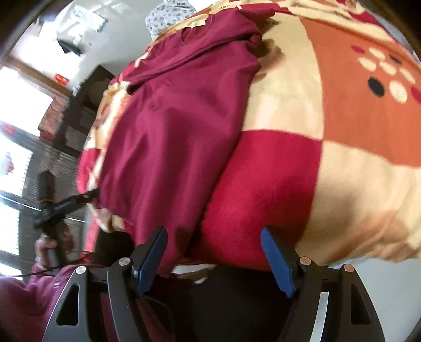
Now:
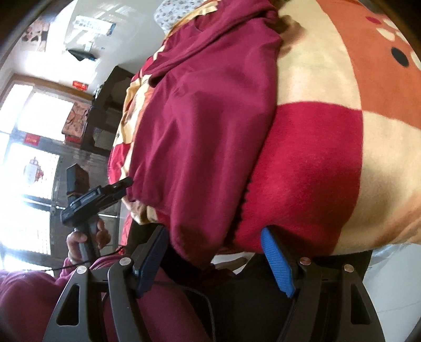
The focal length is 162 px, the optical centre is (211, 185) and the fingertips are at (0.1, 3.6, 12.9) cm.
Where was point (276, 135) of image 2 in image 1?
[237, 159]
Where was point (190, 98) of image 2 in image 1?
[163, 113]
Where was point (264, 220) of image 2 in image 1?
[220, 236]
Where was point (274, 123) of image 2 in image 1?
[237, 147]
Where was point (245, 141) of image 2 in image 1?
[208, 163]
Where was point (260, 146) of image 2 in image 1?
[221, 168]
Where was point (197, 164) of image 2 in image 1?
[162, 181]
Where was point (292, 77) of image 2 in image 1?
[261, 105]
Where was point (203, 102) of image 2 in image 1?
[174, 119]
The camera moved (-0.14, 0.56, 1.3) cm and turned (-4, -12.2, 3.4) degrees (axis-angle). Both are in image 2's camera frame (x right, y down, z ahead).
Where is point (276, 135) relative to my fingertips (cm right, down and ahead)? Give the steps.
Same point in image 1: (237, 159)
Lens distortion: small
Without the rotation = (237, 159) rotated by (4, 12.2, -3.4) degrees = (273, 143)
Disparity in y = 143 − 135 = 8 px, too small to triangulate
Depth ≈ 12.1 cm
Right of the camera ≈ 5.3 cm
Down from the camera ≈ -4.1 cm
Offset = (right, down, depth) − fingertips = (5.3, -4.1, 12.1) − (0.1, 3.6, 12.9) = (5.2, -7.7, -0.8) cm
Between the fingers? no
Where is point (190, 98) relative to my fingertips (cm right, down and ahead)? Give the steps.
Same point in image 1: (163, 113)
Lens distortion: too large to triangulate
Depth ≈ 20.1 cm
Right of the camera ≈ -2.9 cm
Down from the camera ≈ -12.1 cm
Offset = (right, down, depth) − fingertips = (-2.9, -12.1, 20.1) − (0.1, 3.6, 12.9) = (-3.0, -15.7, 7.2) cm
Between the fingers? no
